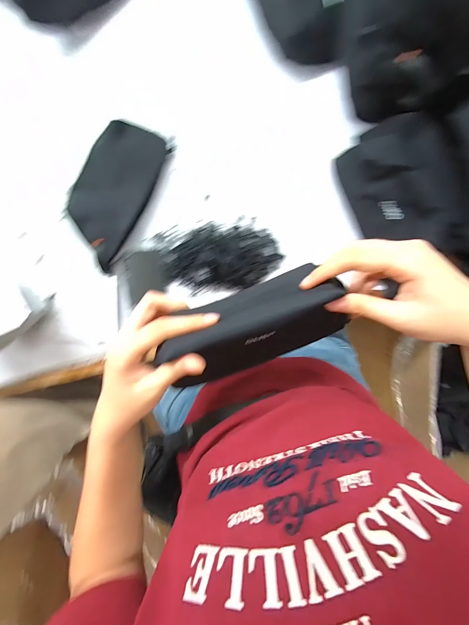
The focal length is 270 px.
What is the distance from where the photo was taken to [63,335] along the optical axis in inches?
16.92

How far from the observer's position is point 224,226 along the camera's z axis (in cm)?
39.7

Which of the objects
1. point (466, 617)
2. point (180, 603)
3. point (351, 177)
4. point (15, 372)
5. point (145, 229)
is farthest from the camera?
point (15, 372)

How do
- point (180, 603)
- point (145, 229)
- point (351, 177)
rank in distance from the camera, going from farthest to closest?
point (145, 229) > point (351, 177) > point (180, 603)

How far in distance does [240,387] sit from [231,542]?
0.16 m

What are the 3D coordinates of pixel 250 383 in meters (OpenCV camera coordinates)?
(0.019, 0.088, 0.332)

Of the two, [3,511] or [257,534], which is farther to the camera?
[3,511]

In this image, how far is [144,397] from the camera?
0.749 feet

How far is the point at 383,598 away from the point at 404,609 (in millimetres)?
10

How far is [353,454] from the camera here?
22.1 cm

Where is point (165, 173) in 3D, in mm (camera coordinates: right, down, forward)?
(-100, -203, 393)

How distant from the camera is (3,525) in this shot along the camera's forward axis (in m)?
0.42

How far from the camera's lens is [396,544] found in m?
0.17

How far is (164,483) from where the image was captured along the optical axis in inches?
14.39

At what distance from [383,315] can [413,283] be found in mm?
31

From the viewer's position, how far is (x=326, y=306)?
0.772 feet

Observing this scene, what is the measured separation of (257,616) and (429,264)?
0.846 feet

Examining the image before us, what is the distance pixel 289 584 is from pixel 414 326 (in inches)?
7.67

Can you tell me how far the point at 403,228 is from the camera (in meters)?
0.34

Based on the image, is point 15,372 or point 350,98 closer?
point 350,98

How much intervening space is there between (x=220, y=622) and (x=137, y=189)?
43.5cm

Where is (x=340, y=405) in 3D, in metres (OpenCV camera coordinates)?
(0.109, 0.095, 0.276)

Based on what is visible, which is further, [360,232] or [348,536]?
[360,232]
